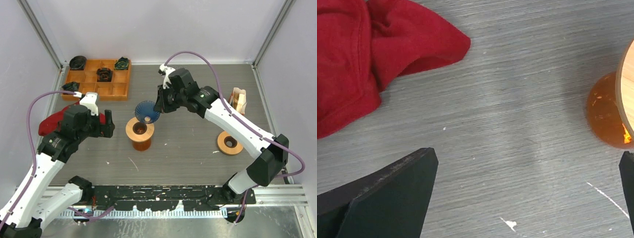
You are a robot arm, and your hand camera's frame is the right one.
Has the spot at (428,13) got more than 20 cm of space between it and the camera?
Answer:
Yes.
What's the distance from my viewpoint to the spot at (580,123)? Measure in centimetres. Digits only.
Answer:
34.5
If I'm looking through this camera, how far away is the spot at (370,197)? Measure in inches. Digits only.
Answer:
3.8
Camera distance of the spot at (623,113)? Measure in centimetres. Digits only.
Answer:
20.8
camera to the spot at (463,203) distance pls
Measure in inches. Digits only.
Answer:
13.8
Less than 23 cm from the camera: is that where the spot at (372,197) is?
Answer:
Yes.
